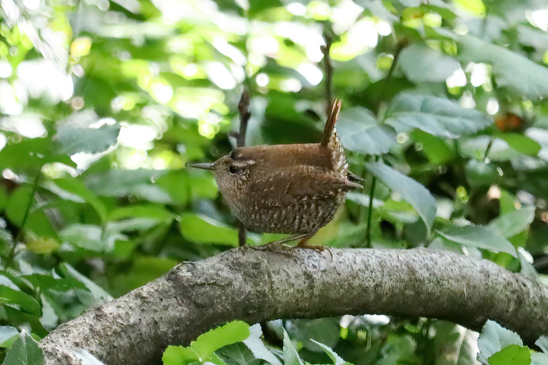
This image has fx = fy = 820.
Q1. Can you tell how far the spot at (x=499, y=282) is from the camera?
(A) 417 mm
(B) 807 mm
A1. (A)

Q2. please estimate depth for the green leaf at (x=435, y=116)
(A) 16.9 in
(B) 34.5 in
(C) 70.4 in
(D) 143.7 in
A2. (A)

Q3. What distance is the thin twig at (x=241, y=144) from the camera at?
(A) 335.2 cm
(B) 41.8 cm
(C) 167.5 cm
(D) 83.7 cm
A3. (B)

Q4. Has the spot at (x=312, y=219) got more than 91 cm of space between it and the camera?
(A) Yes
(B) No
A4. (B)

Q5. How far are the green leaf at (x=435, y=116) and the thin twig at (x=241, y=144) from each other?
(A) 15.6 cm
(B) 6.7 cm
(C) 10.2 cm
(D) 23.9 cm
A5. (C)

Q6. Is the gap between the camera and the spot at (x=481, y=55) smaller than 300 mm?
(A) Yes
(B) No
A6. (B)

